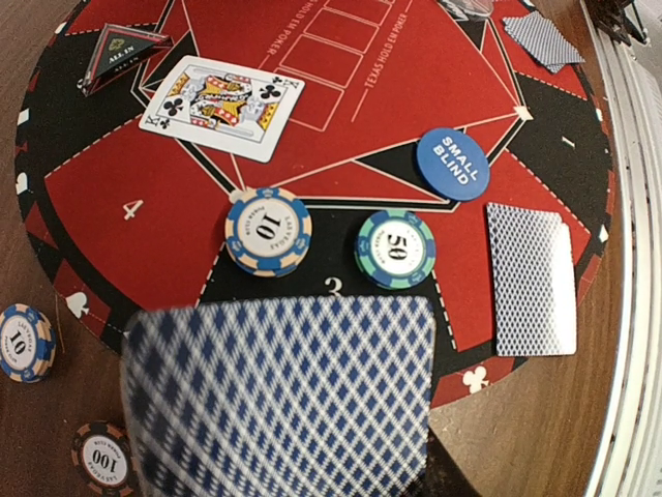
Which one is closer to the lens, pixel (x=151, y=299) or pixel (x=218, y=50), in this image?
A) pixel (x=151, y=299)
B) pixel (x=218, y=50)
A) pixel (x=151, y=299)
Which one is closer to the lens, pixel (x=514, y=409) or pixel (x=549, y=78), in this image?
A) pixel (x=514, y=409)
B) pixel (x=549, y=78)
A) pixel (x=514, y=409)
Which one is closer to the lens, pixel (x=489, y=415) or pixel (x=492, y=68), in this image?
A) pixel (x=489, y=415)
B) pixel (x=492, y=68)
A) pixel (x=489, y=415)
What's the depth of pixel (x=483, y=280) in this frame?
A) 181 millimetres
B) 307 millimetres
A) 181 millimetres
Taking depth into account, what's the distance between pixel (x=218, y=50) and pixel (x=151, y=299)?
A) 162 millimetres
B) 106 millimetres
C) 247 millimetres
A) 162 millimetres
what's the real distance pixel (x=489, y=415) to pixel (x=549, y=78)
A) 162 millimetres
B) 271 millimetres
B) 271 millimetres
